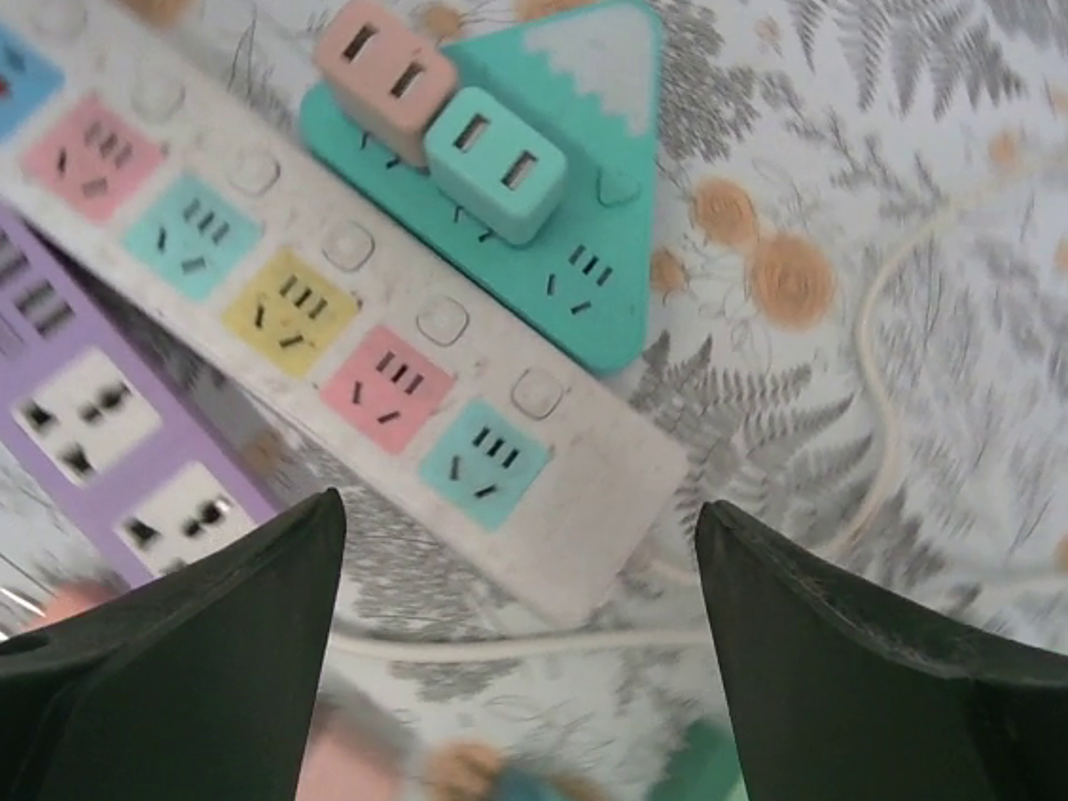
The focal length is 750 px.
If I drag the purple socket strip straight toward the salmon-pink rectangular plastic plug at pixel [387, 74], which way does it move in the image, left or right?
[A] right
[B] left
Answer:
A
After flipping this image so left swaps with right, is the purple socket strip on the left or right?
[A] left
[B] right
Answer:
B
